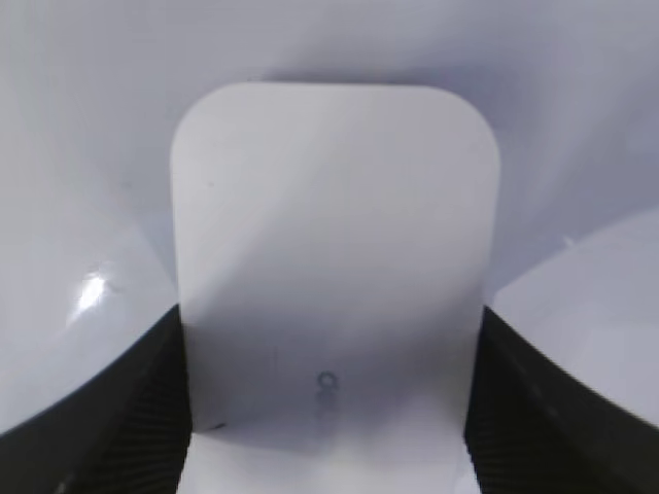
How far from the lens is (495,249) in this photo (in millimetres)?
133

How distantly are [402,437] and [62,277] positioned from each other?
96 millimetres

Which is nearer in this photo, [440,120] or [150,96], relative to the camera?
[440,120]

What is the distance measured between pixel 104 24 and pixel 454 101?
7.7 centimetres

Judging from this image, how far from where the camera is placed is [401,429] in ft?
0.35

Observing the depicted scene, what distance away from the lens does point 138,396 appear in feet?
0.27

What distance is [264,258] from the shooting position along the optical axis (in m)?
0.10

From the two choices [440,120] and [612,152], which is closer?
[440,120]

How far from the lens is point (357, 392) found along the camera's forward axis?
10.6cm

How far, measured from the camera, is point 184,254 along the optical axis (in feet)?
0.33

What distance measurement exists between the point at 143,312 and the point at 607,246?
0.13 meters

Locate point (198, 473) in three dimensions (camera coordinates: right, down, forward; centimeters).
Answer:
(-3.0, 5.5, 11.3)

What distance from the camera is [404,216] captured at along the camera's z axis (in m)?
0.10

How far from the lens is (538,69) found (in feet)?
0.37

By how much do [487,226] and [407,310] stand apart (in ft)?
0.07

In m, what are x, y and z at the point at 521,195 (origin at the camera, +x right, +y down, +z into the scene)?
(0.047, -0.008, 0.126)

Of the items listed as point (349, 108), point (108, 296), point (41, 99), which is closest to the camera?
point (349, 108)

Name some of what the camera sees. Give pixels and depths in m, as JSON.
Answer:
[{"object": "eraser", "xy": [336, 225], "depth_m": 0.097}]
